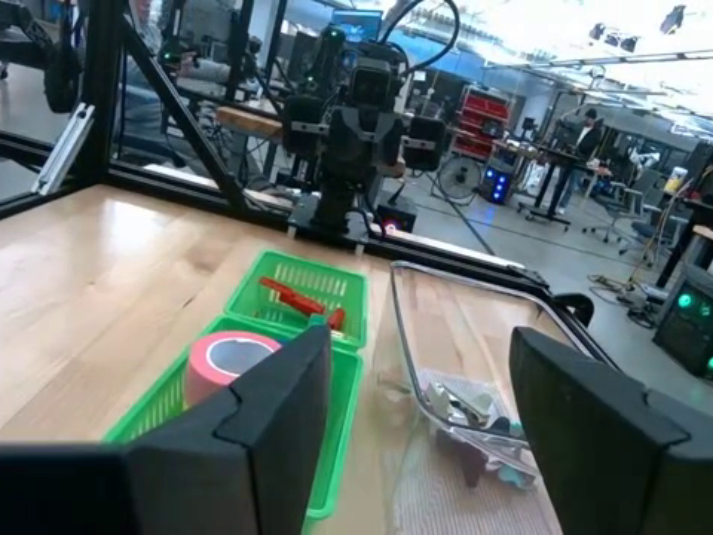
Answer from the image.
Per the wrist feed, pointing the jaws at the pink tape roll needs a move down.
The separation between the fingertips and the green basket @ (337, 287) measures 40.2 centimeters.
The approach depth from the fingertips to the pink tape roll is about 13.8 centimeters.
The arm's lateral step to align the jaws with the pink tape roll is 9.5 centimeters to the left.
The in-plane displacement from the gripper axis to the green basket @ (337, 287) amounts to 5.6 centimeters to the left and 14.4 centimeters down.
